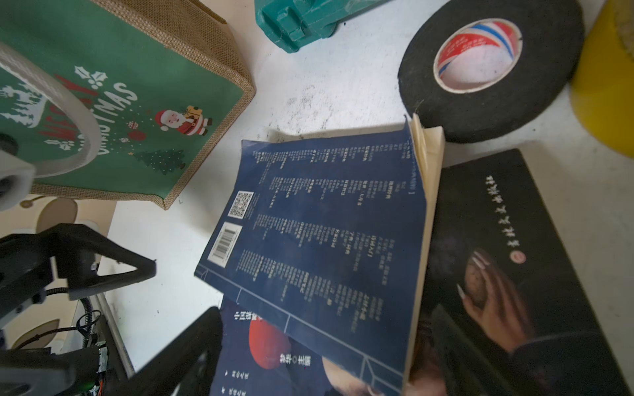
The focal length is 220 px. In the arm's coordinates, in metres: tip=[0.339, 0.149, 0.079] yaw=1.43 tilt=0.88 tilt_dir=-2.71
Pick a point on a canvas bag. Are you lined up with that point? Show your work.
Canvas bag: at (148, 61)
Spot straight below the gripper: (354, 306)
Error right in the image ≈ -0.190 m
Error up in the image ≈ 0.197 m
Image right, in the arm's axes = (cos(yaw), sin(yaw)) = (cos(1.43), sin(1.43)) = (0.140, 0.990)
Image up, in the arm's axes = (-sin(yaw), cos(yaw)) = (-0.990, 0.140)
Move = error right * image right + error up * image up = -0.190 * (0.140, 0.990) + 0.197 * (-0.990, 0.140) = (-0.222, -0.161) m
Goal = tip + move = (0.339, 0.149) + (-0.222, -0.161) = (0.117, -0.012) m
Distance to move = sqrt((-0.222)^2 + (-0.161)^2) = 0.274 m
Lined up (within 0.02 m)? 0.274 >= 0.02, so no
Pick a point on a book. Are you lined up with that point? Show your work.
Book: at (315, 252)
Spot straight below the gripper: (354, 306)
Error right in the image ≈ -0.030 m
Error up in the image ≈ 0.027 m
Image right, in the arm's axes = (cos(yaw), sin(yaw)) = (cos(1.43), sin(1.43)) = (0.140, 0.990)
Image up, in the arm's axes = (-sin(yaw), cos(yaw)) = (-0.990, 0.140)
Move = error right * image right + error up * image up = -0.030 * (0.140, 0.990) + 0.027 * (-0.990, 0.140) = (-0.031, -0.026) m
Goal = tip + move = (0.339, 0.149) + (-0.031, -0.026) = (0.308, 0.123) m
Distance to move = sqrt((-0.031)^2 + (-0.026)^2) = 0.040 m
Lined up (within 0.02 m)? 0.040 >= 0.02, so no
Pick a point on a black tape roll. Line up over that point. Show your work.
Black tape roll: at (483, 114)
Spot straight below the gripper: (354, 306)
Error right in the image ≈ 0.071 m
Error up in the image ≈ 0.098 m
Image right, in the arm's axes = (cos(yaw), sin(yaw)) = (cos(1.43), sin(1.43)) = (0.140, 0.990)
Image up, in the arm's axes = (-sin(yaw), cos(yaw)) = (-0.990, 0.140)
Move = error right * image right + error up * image up = 0.071 * (0.140, 0.990) + 0.098 * (-0.990, 0.140) = (-0.087, 0.084) m
Goal = tip + move = (0.339, 0.149) + (-0.087, 0.084) = (0.252, 0.233) m
Distance to move = sqrt((-0.087)^2 + 0.084^2) = 0.121 m
Lined up before the move (within 0.02 m)? 0.121 >= 0.02, so no
